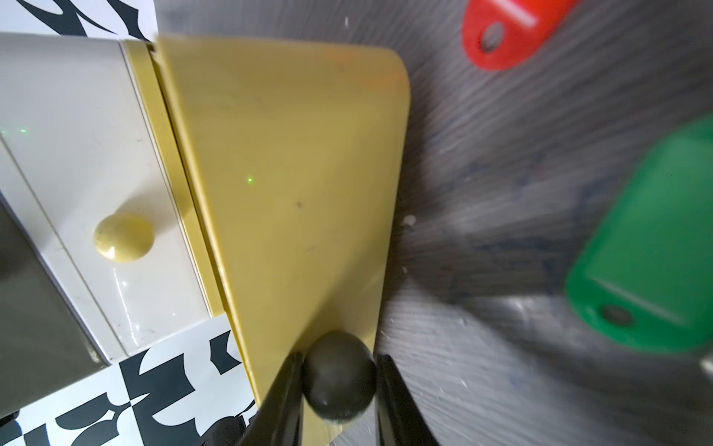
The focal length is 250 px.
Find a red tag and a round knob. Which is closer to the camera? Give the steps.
Red tag: at (528, 19), depth ≈ 5.5 cm
Round knob: at (124, 233), depth ≈ 14.9 cm
Compare the depths: 5.5 < 14.9
Answer: red tag
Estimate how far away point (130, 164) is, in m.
0.15
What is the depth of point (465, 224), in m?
0.08
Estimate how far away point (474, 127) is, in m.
0.07
